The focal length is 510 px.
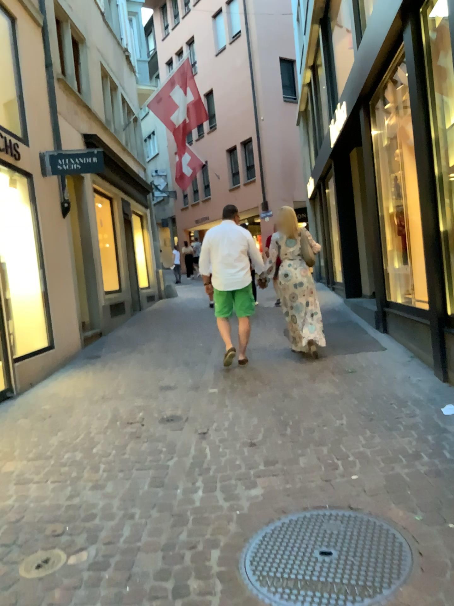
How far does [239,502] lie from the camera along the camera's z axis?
104 inches

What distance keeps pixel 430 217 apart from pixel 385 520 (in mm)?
2572

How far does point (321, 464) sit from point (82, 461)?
156 centimetres

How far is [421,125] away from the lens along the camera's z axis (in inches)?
162

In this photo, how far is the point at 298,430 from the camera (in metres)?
3.51

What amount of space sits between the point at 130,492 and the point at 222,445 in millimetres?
768

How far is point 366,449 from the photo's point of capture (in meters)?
3.05

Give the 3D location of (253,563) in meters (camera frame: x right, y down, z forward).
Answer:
(0.11, 1.11, 2.10)

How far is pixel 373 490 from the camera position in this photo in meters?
2.58

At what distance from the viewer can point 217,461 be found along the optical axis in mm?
3172

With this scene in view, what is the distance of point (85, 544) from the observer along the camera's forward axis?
2.40 meters

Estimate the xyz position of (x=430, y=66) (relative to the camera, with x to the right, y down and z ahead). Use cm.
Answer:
(166, -186, 411)

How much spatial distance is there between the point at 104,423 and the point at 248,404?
118 centimetres

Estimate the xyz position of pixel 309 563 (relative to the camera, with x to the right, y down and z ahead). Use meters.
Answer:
(0.34, 1.09, 2.08)

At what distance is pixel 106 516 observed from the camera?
104 inches

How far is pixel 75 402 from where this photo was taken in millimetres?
4688
